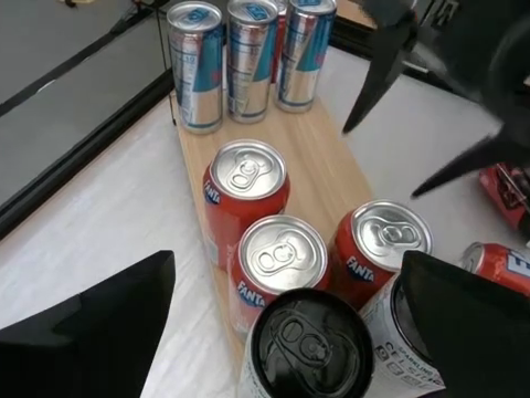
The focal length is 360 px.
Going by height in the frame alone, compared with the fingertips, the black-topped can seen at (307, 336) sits lower.
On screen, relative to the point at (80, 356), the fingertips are higher.
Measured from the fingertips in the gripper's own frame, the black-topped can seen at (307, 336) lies 1.4 cm right, 5.4 cm down and 3.2 cm forward.
